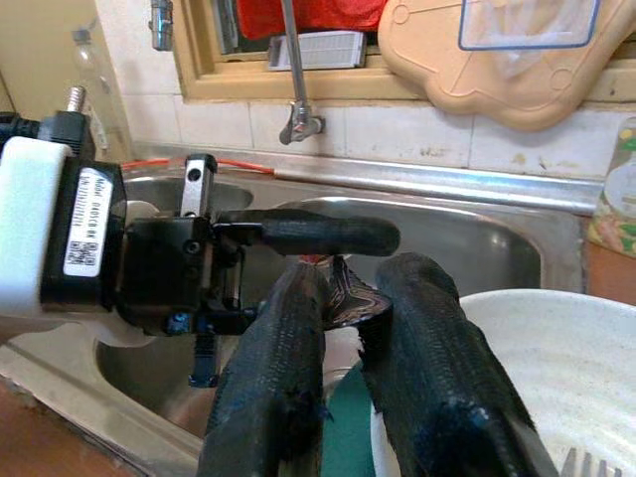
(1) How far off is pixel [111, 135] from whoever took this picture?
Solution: roughly 34.3 inches
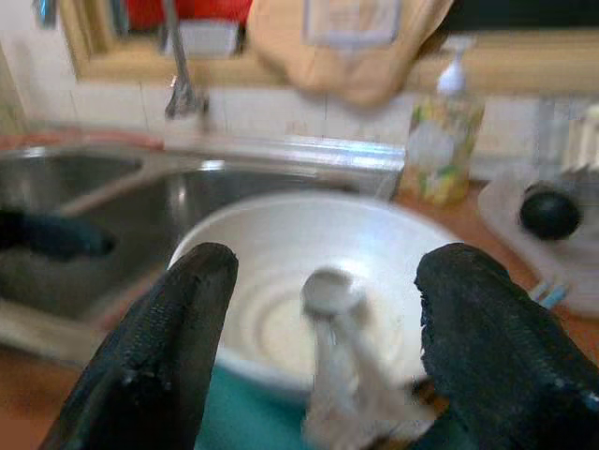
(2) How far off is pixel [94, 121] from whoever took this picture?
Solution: roughly 32.3 inches
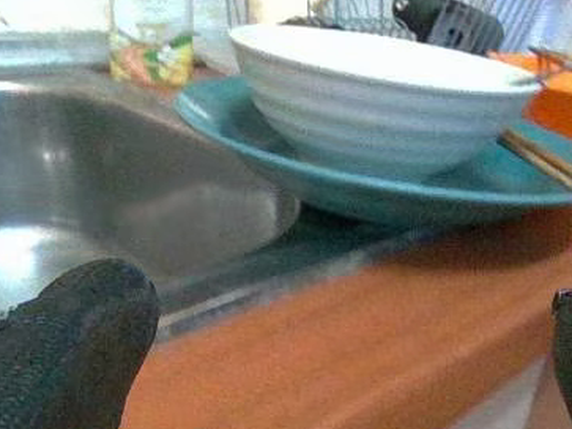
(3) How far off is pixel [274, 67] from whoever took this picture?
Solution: roughly 11.1 inches
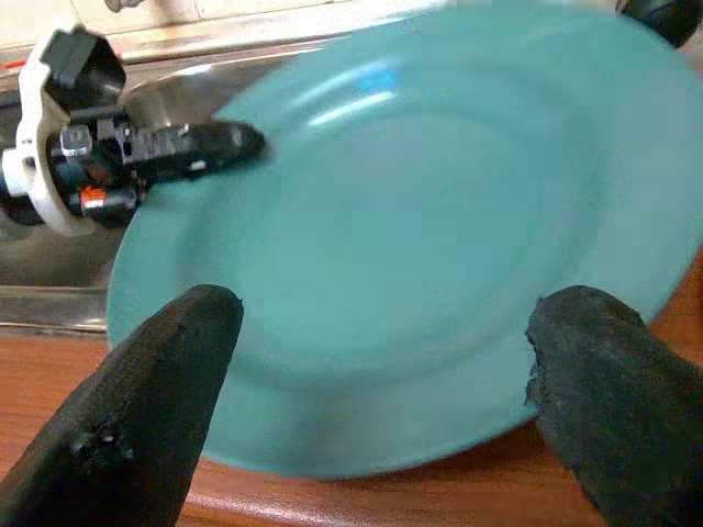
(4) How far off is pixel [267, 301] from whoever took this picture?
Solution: roughly 7.0 inches
